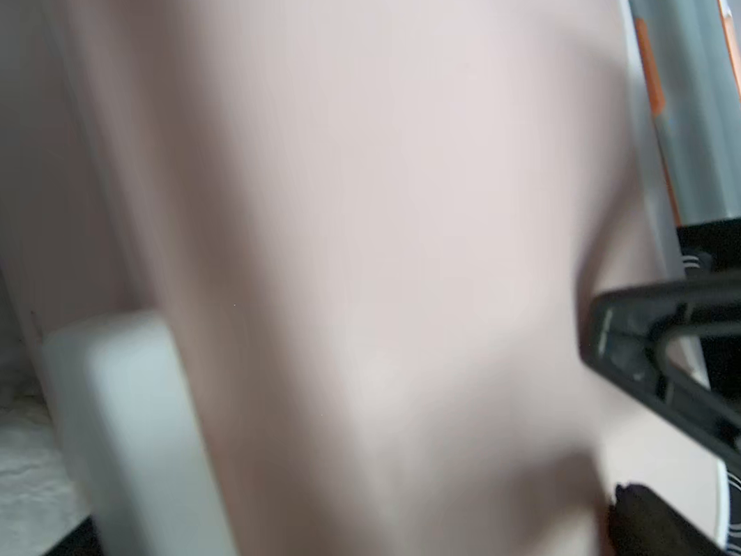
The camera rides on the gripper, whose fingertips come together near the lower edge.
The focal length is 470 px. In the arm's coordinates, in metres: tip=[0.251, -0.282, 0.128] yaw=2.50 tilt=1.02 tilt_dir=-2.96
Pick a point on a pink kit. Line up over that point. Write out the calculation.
Pink kit: pixel (344, 183)
Going straight down, the gripper lands at: (388, 517)
Offset right in the image ≈ -0.040 m
Offset up in the image ≈ 0.049 m
Image right, in the arm's axes = (cos(yaw), sin(yaw)) = (cos(2.50), sin(2.50)) = (-0.801, 0.598)
Image up, in the arm's axes = (-sin(yaw), cos(yaw)) = (-0.598, -0.801)
Move = offset right × image right + offset up × image up = -0.040 × (-0.801, 0.598) + 0.049 × (-0.598, -0.801) = (0.003, -0.063) m
Target = tip + move = (0.251, -0.282) + (0.003, -0.063) = (0.254, -0.345) m
Distance to move = √(0.003² + (-0.063)²) = 0.063 m
Lined up to begin with (within 0.02 m)? 0.063 ≥ 0.02, so no
